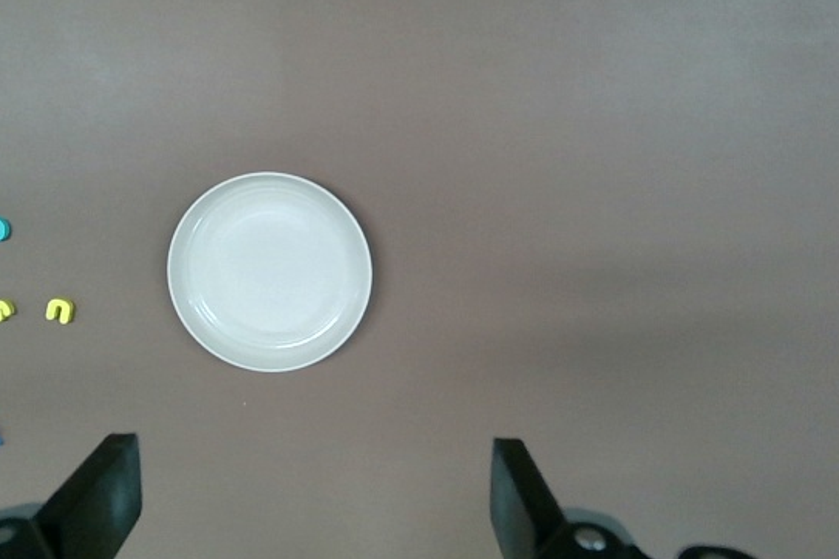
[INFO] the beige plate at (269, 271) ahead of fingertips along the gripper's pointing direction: 43.7 cm
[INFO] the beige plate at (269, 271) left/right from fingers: 7.6 cm left
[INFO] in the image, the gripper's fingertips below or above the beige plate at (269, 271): below
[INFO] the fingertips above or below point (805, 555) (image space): above
